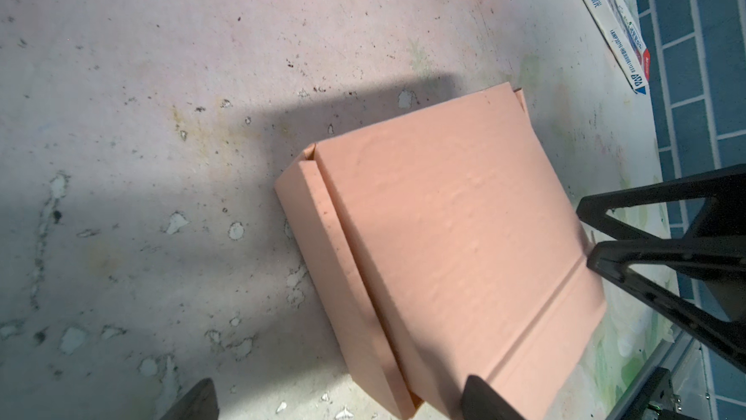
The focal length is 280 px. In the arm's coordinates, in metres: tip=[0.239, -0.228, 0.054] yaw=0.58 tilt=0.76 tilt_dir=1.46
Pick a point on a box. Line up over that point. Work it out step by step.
Box: pixel (447, 234)
Going straight down, the gripper lands at: (283, 351)
Gap right in the image ≈ 0.050 m
Gap up in the image ≈ 0.049 m
Image right, in the arm's axes = (cos(yaw), sin(yaw)) = (cos(0.58), sin(0.58)) = (0.836, 0.548)
Image up, in the arm's axes = (-sin(yaw), cos(yaw)) = (-0.548, 0.836)
Move = gap right · image right + gap up · image up = 0.050 · (0.836, 0.548) + 0.049 · (-0.548, 0.836) = (0.015, 0.068) m
Target = tip + move = (0.239, -0.228) + (0.015, 0.068) = (0.254, -0.160) m
Distance to move = √(0.015² + 0.068²) = 0.070 m
Lined up already (within 0.02 m)? 0.070 ≥ 0.02, so no
